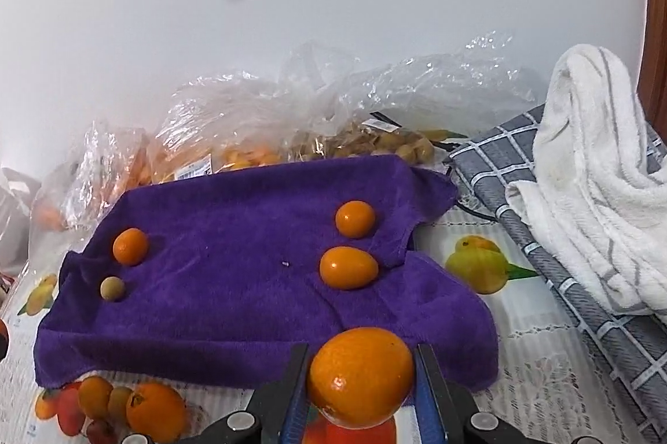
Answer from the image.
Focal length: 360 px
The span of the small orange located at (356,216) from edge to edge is 3.3 centimetres.
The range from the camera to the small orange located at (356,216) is 28.9 centimetres.
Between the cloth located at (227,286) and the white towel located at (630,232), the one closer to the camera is the white towel.
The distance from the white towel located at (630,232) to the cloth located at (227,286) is 31.0 centimetres.
